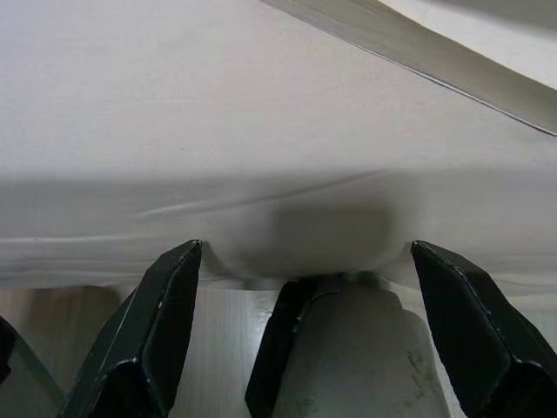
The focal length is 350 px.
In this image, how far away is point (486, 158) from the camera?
9.8cm

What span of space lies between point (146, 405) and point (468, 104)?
0.335 feet

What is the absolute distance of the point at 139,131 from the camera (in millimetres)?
94

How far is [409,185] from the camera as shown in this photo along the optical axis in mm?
104

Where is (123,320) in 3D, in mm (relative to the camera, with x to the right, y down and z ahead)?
(-33, 25, 75)

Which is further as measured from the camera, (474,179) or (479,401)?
(474,179)

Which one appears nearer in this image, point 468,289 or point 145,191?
point 468,289

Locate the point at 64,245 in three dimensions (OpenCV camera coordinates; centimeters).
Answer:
(-7.4, 1.4, 12.1)

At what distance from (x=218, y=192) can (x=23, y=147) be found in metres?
0.053

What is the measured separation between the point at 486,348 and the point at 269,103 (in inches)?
2.93

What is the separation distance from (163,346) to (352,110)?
0.238 ft

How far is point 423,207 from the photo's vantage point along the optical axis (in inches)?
4.28

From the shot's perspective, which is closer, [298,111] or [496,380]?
[496,380]

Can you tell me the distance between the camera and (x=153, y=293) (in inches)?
3.14

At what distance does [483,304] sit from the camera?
0.255 feet

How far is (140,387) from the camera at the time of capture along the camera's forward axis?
0.227 feet

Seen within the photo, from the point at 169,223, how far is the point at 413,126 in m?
0.078

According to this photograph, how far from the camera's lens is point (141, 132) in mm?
94

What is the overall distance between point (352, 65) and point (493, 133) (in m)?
0.043

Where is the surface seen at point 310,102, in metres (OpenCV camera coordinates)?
(0.008, -0.027, 0.091)

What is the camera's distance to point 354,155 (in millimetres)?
98
